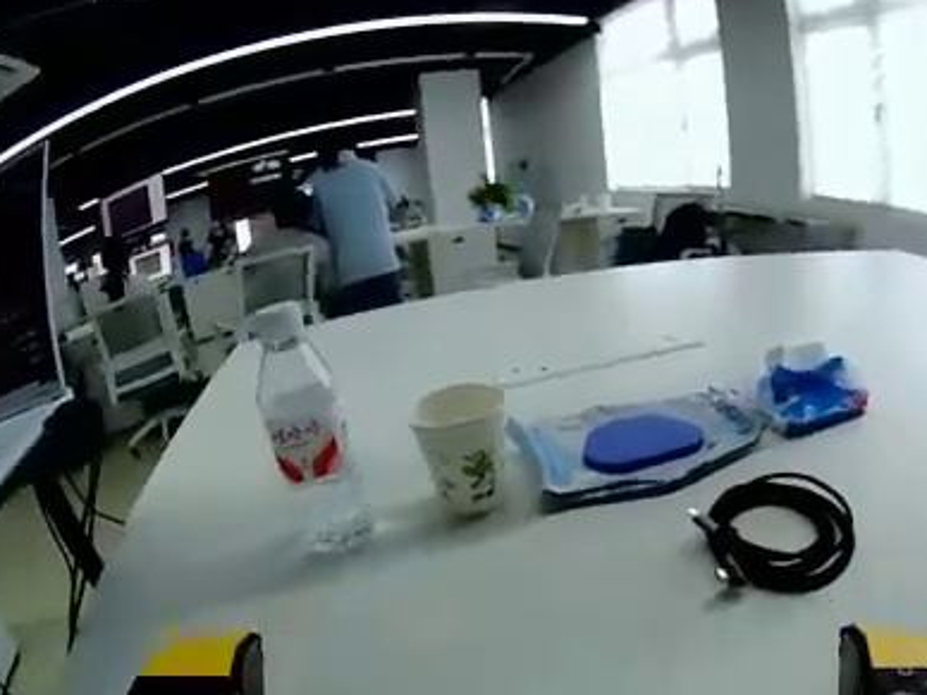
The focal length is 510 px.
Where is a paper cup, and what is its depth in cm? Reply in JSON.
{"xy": [467, 443], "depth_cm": 34.0}
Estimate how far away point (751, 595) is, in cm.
26.9
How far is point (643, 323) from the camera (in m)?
0.773
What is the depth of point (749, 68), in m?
2.422
